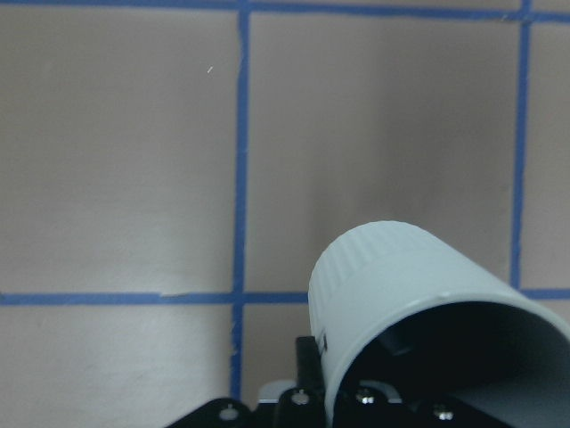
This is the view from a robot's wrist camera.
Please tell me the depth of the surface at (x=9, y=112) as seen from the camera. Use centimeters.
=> 32.9 centimeters.
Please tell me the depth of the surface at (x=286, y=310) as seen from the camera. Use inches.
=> 13.7 inches.
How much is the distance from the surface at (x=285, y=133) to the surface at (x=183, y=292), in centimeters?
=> 15.7 centimeters.
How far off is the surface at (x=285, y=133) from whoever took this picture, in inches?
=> 13.5 inches.
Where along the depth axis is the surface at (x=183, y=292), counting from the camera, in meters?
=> 0.342 meters.
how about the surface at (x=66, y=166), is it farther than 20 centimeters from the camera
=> Yes.
